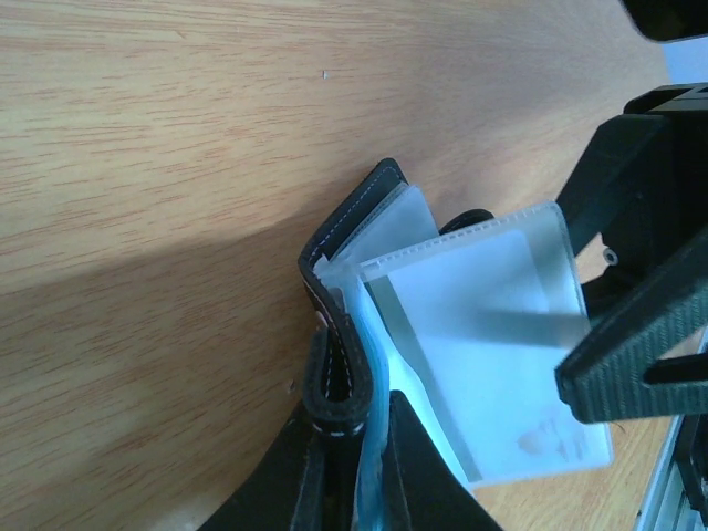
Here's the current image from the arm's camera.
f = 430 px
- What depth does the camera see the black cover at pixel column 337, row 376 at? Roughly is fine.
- 0.09 meters.
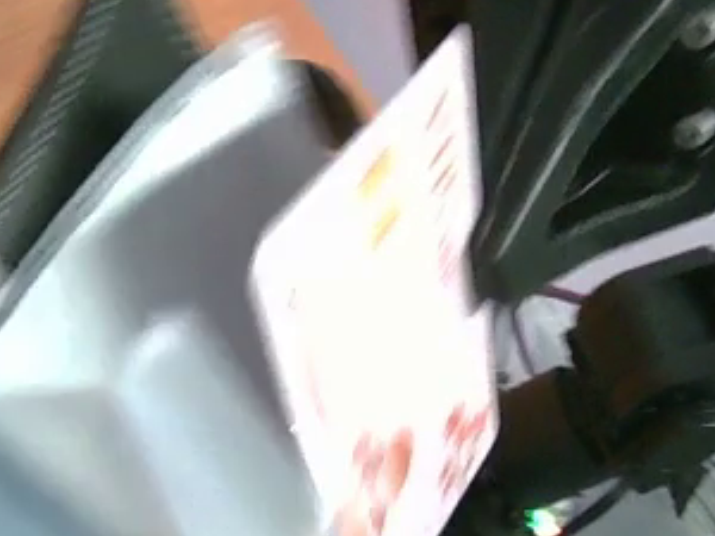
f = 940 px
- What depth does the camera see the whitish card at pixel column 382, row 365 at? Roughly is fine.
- 0.12 meters.
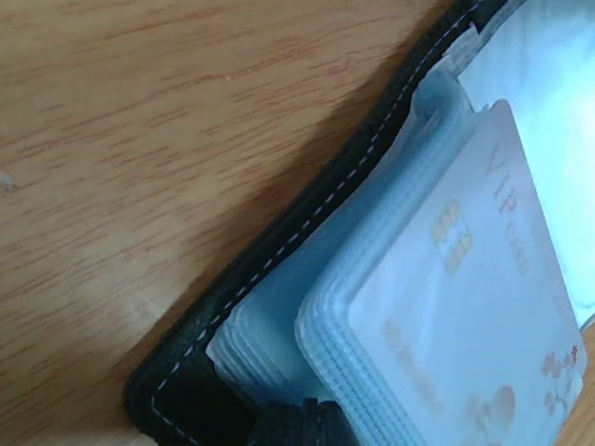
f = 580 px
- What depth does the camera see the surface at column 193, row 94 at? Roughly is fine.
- 0.08 meters.
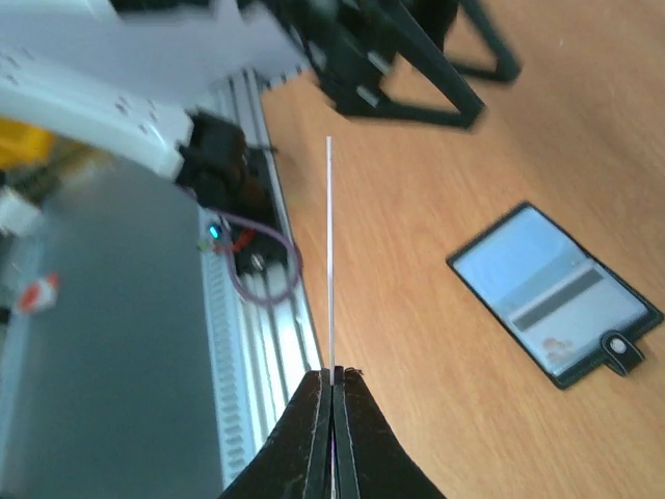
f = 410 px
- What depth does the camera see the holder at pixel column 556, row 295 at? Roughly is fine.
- 0.36 meters.
